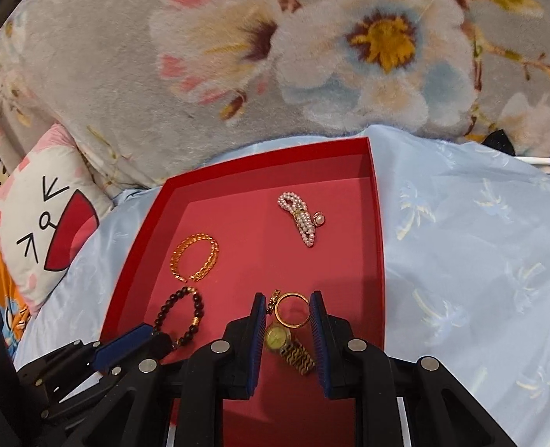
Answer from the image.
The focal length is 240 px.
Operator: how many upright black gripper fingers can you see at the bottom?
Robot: There are two upright black gripper fingers.
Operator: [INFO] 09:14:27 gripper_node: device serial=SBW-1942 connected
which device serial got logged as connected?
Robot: The logged serial is SBW-1942.
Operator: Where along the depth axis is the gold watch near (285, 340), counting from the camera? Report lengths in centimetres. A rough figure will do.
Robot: Approx. 15 cm
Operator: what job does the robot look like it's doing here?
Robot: It seems to be picking up or placing jewelry in a red tray.
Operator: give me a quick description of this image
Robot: A black gripper reaches over a red tray holding several pieces of jewelry, set on pale blue patterned fabric with a floral backdrop and a cushion behind it.
